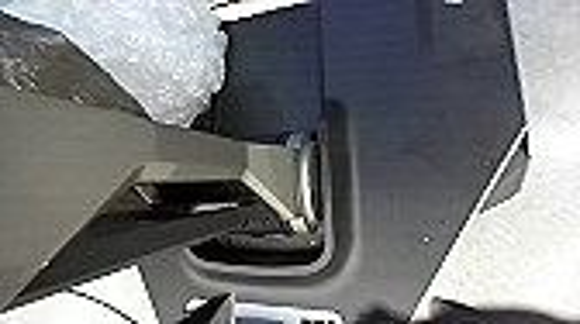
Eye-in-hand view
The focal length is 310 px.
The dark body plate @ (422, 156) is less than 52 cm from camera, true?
Yes

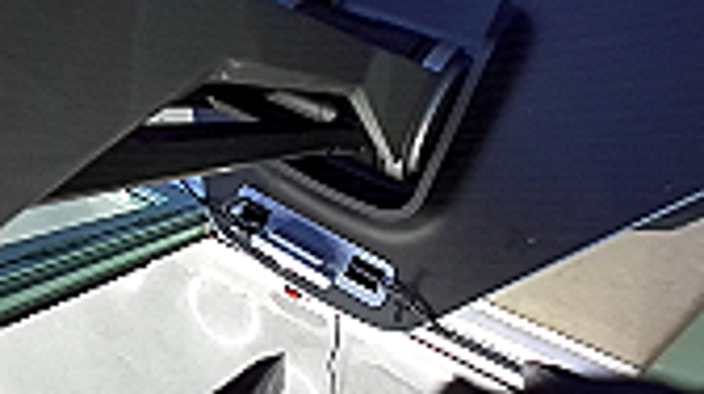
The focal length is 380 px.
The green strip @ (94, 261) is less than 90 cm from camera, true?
Yes

